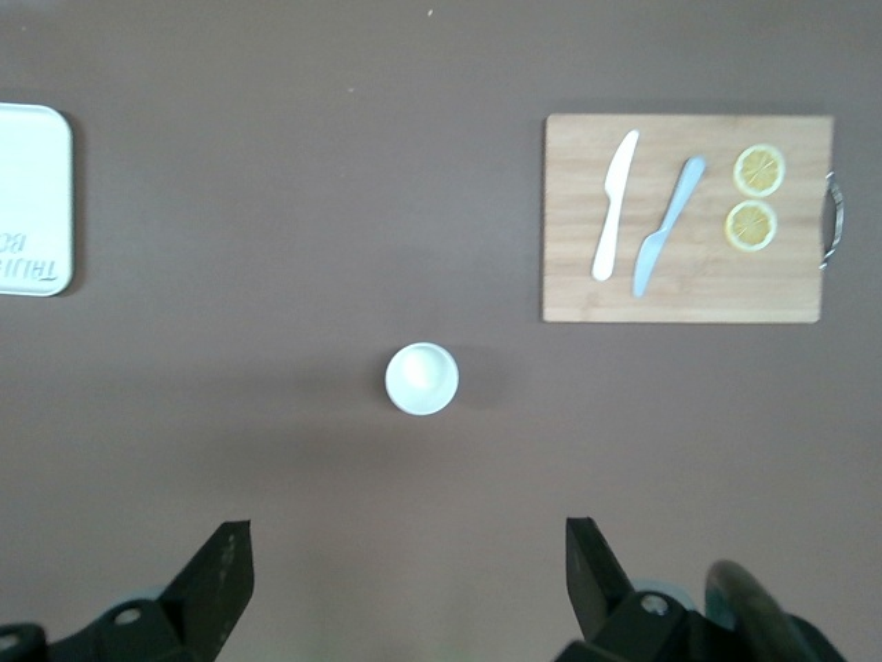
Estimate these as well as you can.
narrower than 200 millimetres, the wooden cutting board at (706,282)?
No
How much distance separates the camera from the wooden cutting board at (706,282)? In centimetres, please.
63.4 centimetres
